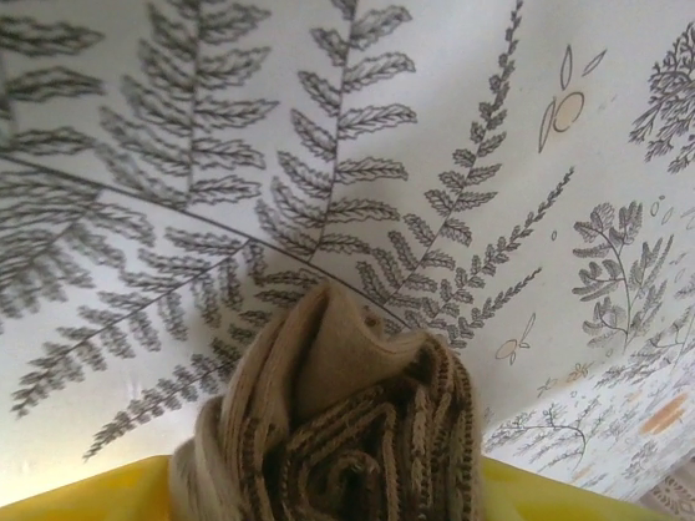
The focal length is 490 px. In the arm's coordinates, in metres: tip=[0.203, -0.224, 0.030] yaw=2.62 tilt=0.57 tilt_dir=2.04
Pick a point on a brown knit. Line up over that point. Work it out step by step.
Brown knit: at (325, 479)
Spot straight below the gripper: (268, 407)
Gap right in the image ≈ -0.001 m
Gap up in the image ≈ 0.013 m (measured in the arm's xy plane; from this camera angle, the point appears below the landing spot)
Image right, in the arm's axes = (cos(yaw), sin(yaw)) = (cos(2.62), sin(2.62)) = (-0.867, 0.498)
Image up, in the arm's axes = (-sin(yaw), cos(yaw)) = (-0.498, -0.867)
Move = gap right * image right + gap up * image up = -0.001 * (-0.867, 0.498) + 0.013 * (-0.498, -0.867) = (-0.006, -0.012) m
Goal = tip + move = (0.203, -0.224) + (-0.006, -0.012) = (0.197, -0.236) m
Distance to move = sqrt((-0.006)^2 + (-0.012)^2) = 0.013 m
Lined up already (within 0.02 m)? 0.013 < 0.02, so yes
